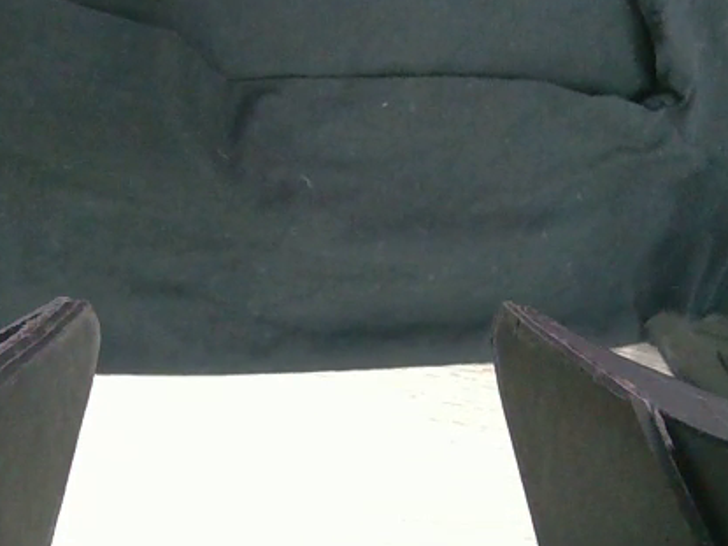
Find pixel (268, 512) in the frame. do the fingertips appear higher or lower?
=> higher
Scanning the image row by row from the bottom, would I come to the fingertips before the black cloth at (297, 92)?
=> yes
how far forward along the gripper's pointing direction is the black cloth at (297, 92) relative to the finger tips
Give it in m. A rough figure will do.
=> 0.13 m
